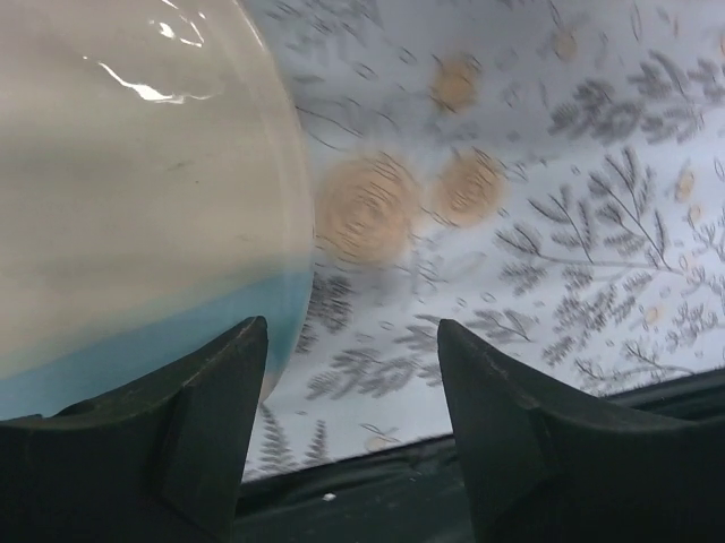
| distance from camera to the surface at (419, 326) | 7 in. |
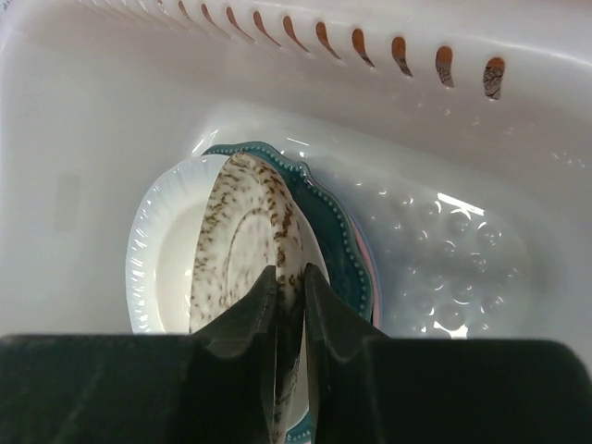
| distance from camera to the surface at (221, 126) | 11 in. |
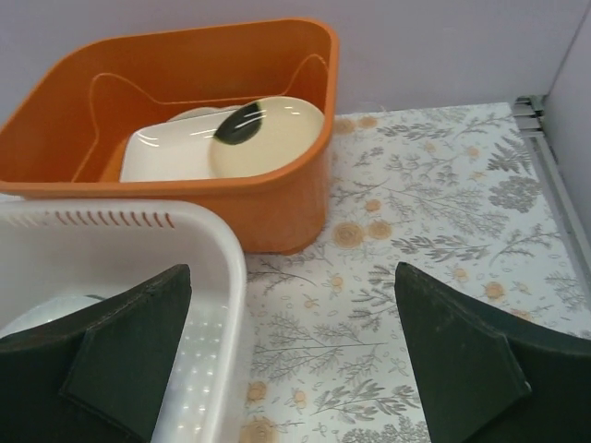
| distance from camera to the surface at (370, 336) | 15 in. |
